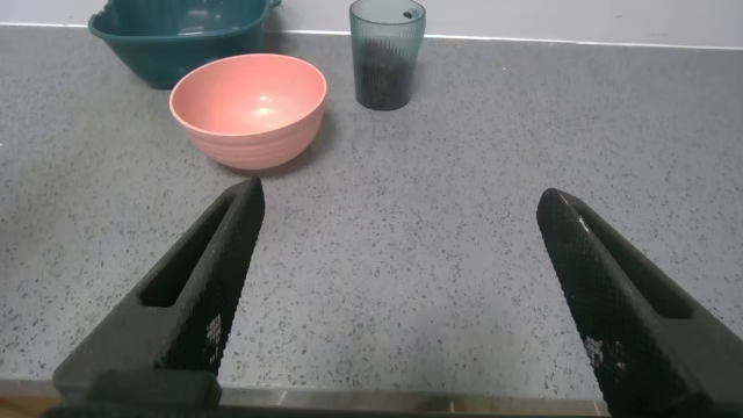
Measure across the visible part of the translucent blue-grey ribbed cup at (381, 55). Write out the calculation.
Actual size ≈ 7.2 cm
Edge pixels: (353, 55), (417, 55)
Size in pixels = 417 - 353 = 64 px
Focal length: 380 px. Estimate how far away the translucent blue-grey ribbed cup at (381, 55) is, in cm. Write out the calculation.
Distance = focal length * actual size / size in pixels = 380 * 7.2 / 64 = 42.8 cm
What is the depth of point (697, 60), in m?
0.585
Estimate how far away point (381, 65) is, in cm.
42.1
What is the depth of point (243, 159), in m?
0.345
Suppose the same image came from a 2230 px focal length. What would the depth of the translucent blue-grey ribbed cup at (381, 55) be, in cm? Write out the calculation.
Distance = focal length * actual size / size in pixels = 2230 * 7.2 / 64 = 250.9 cm
